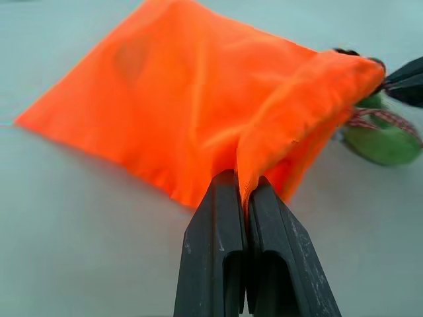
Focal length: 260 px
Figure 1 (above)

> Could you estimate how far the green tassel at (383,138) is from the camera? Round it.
It's roughly 17 cm from the lens.
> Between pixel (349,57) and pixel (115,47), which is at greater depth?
Pixel (115,47) is deeper.
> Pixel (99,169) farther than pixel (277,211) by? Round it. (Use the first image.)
6 cm.
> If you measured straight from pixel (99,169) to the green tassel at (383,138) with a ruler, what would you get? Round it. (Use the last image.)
Approximately 18 cm.
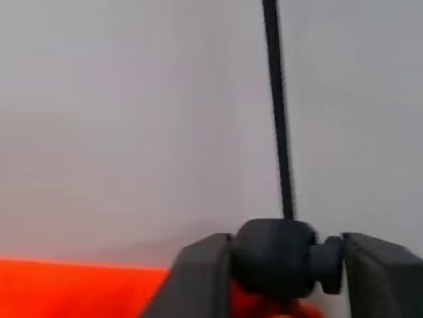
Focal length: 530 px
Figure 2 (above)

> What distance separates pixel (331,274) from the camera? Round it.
Around 9 cm.
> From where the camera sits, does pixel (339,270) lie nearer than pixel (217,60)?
yep
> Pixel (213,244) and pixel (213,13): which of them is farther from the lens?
That's pixel (213,13).
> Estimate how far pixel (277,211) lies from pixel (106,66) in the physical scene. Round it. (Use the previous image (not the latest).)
14 cm or so.
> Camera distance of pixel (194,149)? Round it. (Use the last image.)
Maybe 12 cm.
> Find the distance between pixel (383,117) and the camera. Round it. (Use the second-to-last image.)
That's 17 cm.
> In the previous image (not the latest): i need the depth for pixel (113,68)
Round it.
Its depth is about 15 cm.
